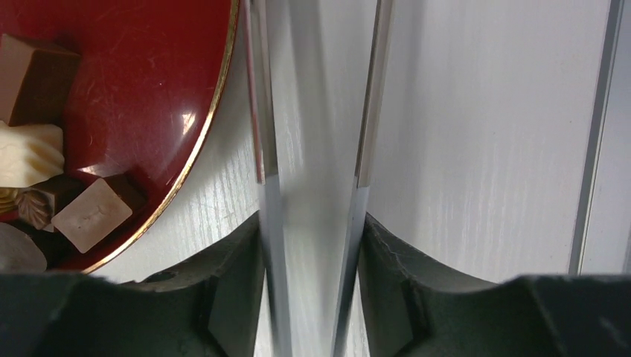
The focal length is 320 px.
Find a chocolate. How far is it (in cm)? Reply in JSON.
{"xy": [110, 200], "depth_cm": 14.0}
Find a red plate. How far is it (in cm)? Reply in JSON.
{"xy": [152, 44], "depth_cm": 13.5}
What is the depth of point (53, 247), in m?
0.150
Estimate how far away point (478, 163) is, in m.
0.142
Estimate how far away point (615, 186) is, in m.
0.139
